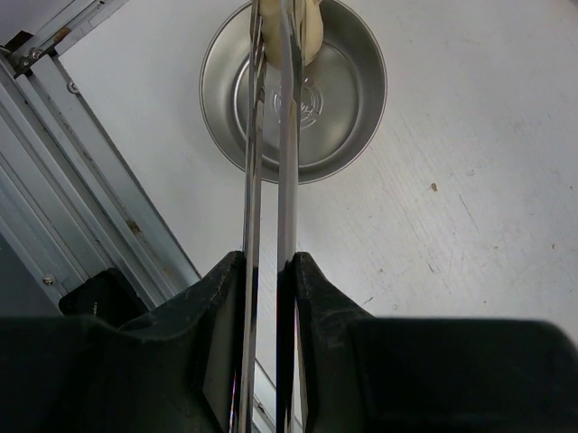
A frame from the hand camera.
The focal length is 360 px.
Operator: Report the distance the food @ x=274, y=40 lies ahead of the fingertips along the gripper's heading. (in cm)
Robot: approx. 7.4 cm
